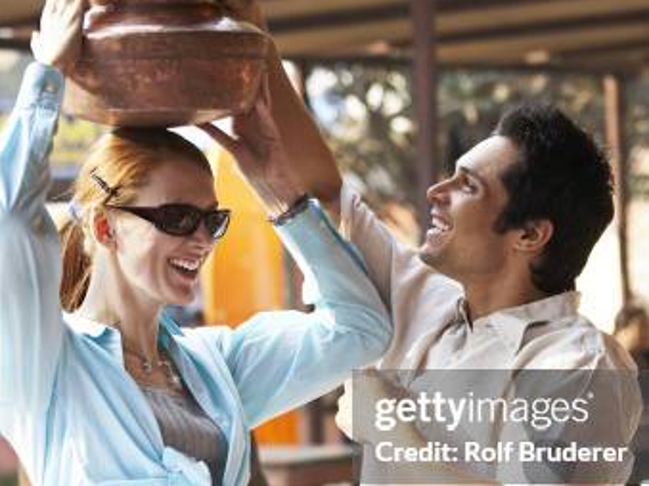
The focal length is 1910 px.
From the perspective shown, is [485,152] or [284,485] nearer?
[485,152]

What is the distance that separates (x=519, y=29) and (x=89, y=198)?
8.49m

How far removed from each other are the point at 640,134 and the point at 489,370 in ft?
51.2

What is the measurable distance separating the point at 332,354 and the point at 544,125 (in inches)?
21.2

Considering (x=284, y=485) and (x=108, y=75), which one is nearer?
(x=108, y=75)

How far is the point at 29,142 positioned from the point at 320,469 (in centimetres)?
614

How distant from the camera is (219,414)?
3.09m

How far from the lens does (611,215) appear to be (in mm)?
3352

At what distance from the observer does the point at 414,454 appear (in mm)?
3025

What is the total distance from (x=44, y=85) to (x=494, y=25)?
8343 millimetres

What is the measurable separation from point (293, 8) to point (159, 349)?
6718 mm

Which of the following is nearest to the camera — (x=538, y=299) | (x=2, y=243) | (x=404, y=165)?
(x=2, y=243)

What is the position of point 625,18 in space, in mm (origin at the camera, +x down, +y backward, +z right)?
(-1266, -10868, 1692)

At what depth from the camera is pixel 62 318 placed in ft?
9.22

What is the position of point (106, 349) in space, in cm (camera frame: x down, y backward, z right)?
(16, -294, -34)

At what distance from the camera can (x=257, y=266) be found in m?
10.1

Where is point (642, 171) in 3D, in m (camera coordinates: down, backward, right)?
(-0.77, -20.61, 3.40)

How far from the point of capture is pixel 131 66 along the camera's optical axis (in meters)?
2.90

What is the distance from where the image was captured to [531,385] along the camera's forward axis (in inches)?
124

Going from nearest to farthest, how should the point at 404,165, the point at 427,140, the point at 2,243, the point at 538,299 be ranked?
the point at 2,243
the point at 538,299
the point at 427,140
the point at 404,165

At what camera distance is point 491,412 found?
3.19 m

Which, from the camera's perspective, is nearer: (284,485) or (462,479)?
(462,479)

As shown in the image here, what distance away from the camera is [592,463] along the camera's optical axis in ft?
10.2
